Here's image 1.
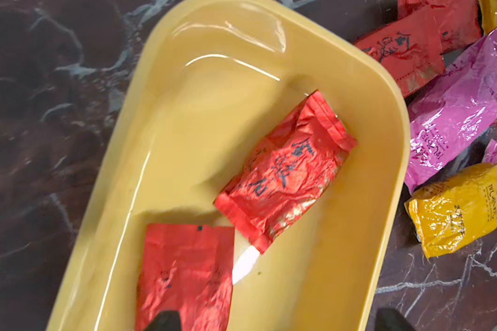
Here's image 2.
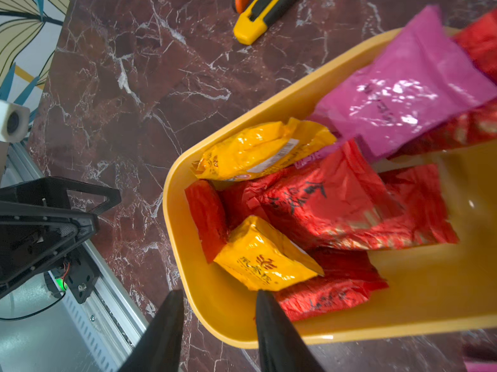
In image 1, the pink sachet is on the right.
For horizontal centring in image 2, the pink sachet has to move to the left.
